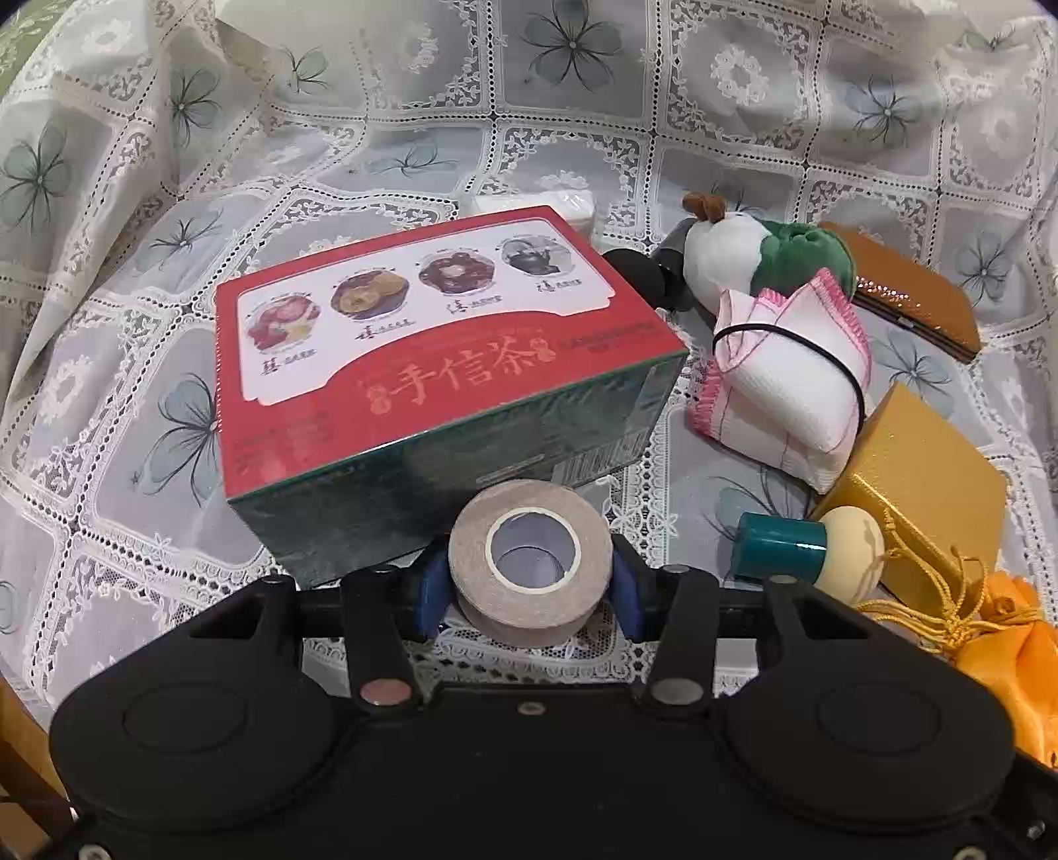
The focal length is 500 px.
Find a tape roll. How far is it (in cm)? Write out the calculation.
Pixel: (530, 554)
Opposite edges: (449, 563), (611, 563)
Apparent size = 611 − 449 = 162 px
True size ≈ 4.4 cm
Depth = focal length × true size ÷ apparent size = 500 × 4.4 ÷ 162 = 13.6 cm
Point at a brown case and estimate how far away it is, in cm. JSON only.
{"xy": [901, 291], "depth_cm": 26.9}
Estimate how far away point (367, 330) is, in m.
0.135
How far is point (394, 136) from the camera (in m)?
0.345
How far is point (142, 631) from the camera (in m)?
0.125
